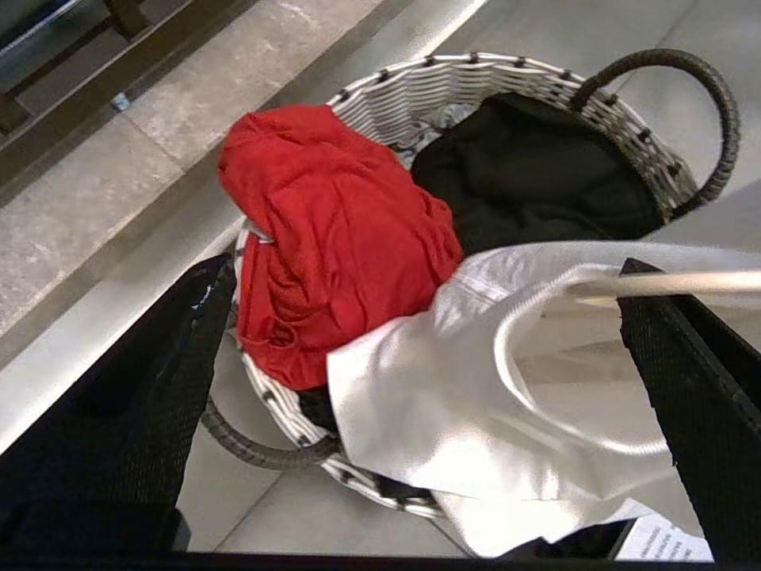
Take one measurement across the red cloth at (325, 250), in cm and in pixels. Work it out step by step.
Physical span: about 18.1 cm
Endpoints: (234, 126), (380, 324)
Apparent span = sqrt((380 - 234)^2 + (324 - 126)^2) = 246 px
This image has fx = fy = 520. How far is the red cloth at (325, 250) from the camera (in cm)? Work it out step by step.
Distance from the camera = focal length * physical span / apparent span = 520 * 18.1 / 246 = 38.3 cm
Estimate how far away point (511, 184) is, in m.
0.425
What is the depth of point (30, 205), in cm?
45.7
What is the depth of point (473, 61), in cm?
44.8
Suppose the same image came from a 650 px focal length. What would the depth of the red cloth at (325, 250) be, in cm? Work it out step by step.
Distance from the camera = focal length * physical span / apparent span = 650 * 18.1 / 246 = 47.8 cm
